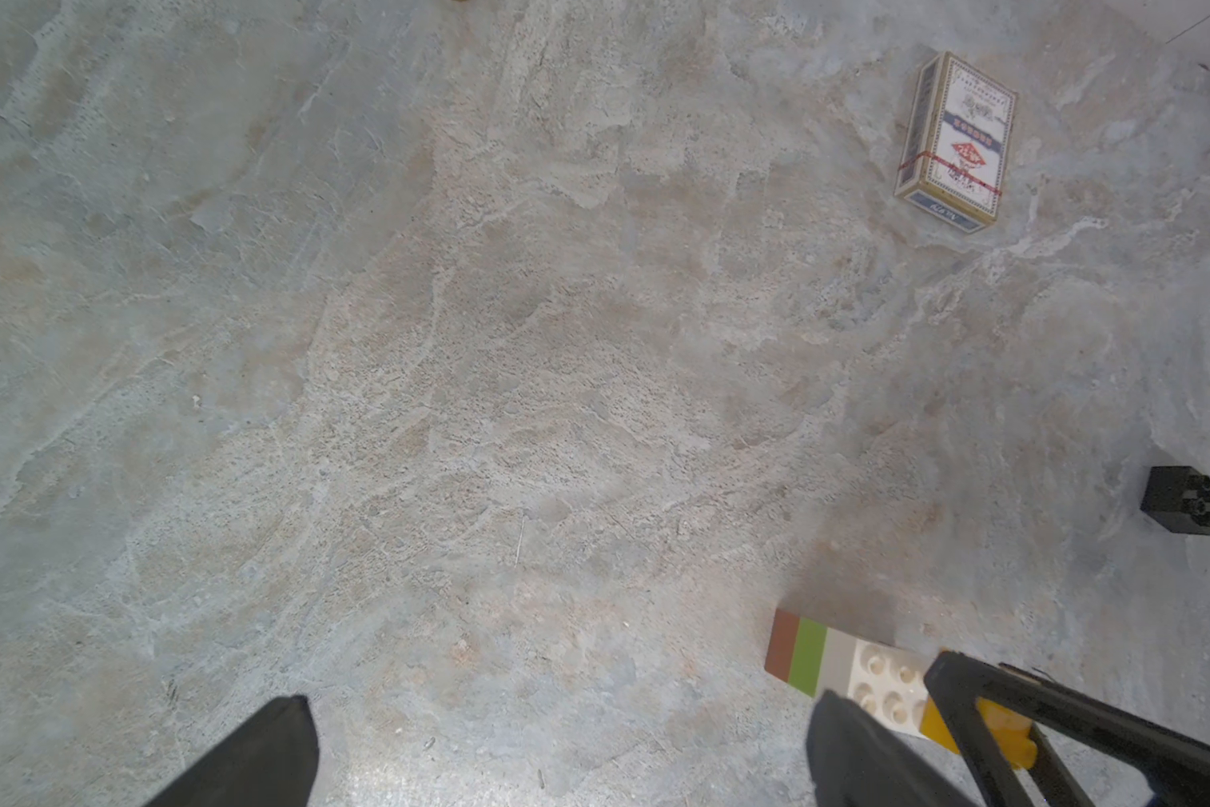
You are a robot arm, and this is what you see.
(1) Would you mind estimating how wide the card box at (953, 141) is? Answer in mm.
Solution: 63 millimeters
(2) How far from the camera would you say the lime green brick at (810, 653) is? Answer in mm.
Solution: 250 millimeters
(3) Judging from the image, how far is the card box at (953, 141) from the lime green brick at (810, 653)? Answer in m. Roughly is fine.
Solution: 0.29 meters
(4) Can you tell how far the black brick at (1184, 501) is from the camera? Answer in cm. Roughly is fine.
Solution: 33 centimeters
